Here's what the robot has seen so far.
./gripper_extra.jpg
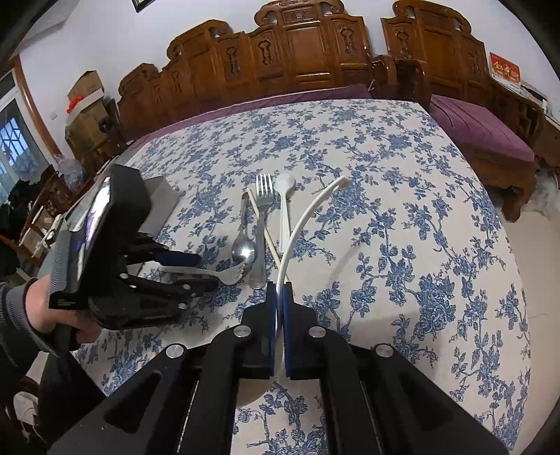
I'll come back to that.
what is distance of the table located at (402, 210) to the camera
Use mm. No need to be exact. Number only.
241
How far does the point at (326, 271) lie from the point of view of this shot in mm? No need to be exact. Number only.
219
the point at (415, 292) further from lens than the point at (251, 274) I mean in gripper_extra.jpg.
no
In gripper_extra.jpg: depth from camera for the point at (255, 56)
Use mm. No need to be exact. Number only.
952
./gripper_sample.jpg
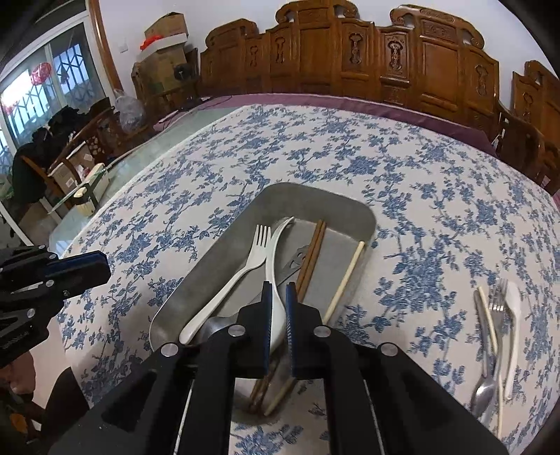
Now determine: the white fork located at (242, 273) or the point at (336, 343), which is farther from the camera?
white fork located at (242, 273)
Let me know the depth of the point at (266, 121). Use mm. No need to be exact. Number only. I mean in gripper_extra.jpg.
521
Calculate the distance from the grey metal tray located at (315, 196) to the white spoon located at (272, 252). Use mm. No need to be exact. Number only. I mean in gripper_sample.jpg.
74
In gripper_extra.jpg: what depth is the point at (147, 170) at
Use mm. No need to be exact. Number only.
542
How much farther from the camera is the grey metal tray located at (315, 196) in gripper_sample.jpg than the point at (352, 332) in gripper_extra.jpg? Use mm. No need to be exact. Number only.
50
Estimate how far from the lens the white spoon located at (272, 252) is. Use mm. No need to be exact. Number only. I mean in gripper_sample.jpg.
220
